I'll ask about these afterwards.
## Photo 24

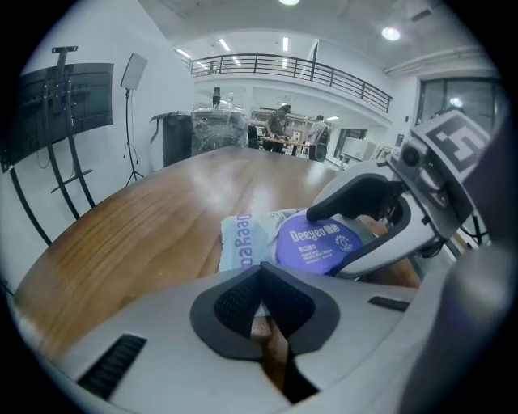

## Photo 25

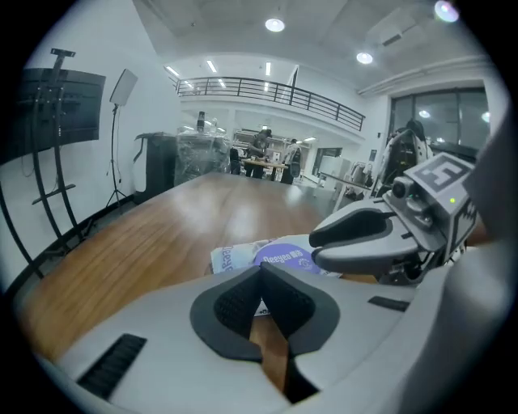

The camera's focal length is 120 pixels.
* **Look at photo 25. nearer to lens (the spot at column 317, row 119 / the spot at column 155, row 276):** The spot at column 155, row 276
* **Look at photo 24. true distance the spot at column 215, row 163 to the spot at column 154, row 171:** 1867 mm
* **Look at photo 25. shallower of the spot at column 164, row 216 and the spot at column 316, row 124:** The spot at column 164, row 216
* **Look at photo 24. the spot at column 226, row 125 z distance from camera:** 1026 mm
